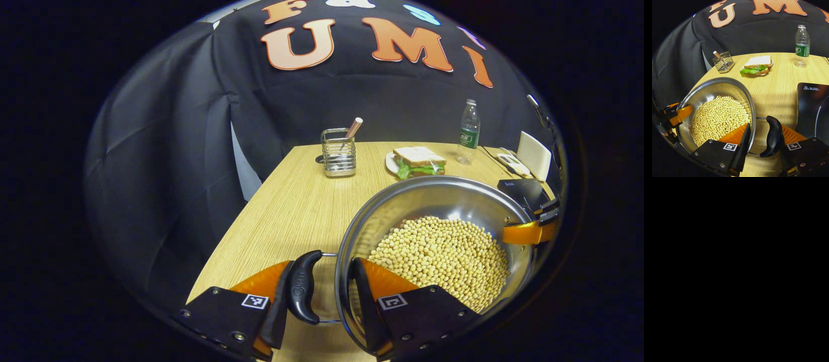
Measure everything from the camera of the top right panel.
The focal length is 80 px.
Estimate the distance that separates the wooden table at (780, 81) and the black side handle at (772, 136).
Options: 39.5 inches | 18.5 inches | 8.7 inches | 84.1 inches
8.7 inches
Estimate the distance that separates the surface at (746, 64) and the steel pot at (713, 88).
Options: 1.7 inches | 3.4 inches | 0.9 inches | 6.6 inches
6.6 inches
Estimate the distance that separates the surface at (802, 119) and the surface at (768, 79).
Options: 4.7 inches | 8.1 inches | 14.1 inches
8.1 inches
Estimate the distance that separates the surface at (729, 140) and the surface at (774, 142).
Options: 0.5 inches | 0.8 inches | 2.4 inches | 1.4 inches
2.4 inches
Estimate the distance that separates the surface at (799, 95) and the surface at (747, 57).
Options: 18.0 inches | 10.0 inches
18.0 inches
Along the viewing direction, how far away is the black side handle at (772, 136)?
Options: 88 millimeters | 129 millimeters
88 millimeters
